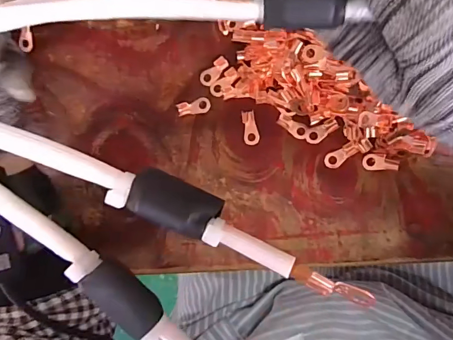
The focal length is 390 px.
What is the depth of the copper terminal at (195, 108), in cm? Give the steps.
Endpoints: (177, 112), (210, 103)
True span ≈ 2.6 cm
Apparent span = √((210 - 177)² + (112 - 103)²) = 34 px
Depth = focal length · true span / apparent span = 390 · 2.6 / 34 = 29.8 cm
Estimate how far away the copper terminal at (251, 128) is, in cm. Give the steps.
Endpoints: (249, 110), (252, 145)
True span ≈ 2.6 cm
Apparent span = √((252 - 249)² + (145 - 110)²) = 35 px
Depth = focal length · true span / apparent span = 390 · 2.6 / 35 = 29.0 cm
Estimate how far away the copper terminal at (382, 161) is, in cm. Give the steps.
Endpoints: (362, 162), (399, 162)
True span ≈ 2.7 cm
Apparent span = 399 - 362 = 37 px
Depth = focal length · true span / apparent span = 390 · 2.7 / 37 = 28.5 cm
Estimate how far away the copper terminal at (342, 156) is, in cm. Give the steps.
Endpoints: (325, 164), (358, 147)
True span ≈ 2.7 cm
Apparent span = √((358 - 325)² + (164 - 147)²) = 37 px
Depth = focal length · true span / apparent span = 390 · 2.7 / 37 = 28.5 cm
